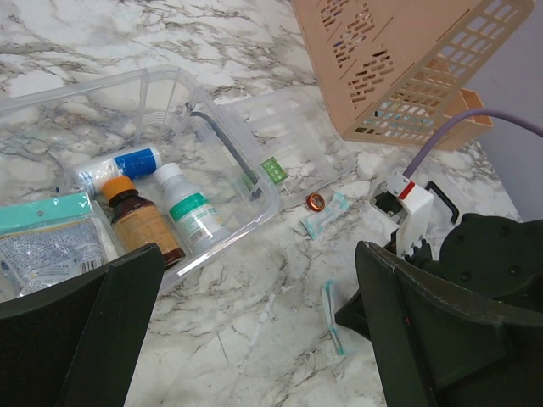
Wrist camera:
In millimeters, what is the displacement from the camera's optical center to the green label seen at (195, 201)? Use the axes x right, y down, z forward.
(-79, -7, 332)
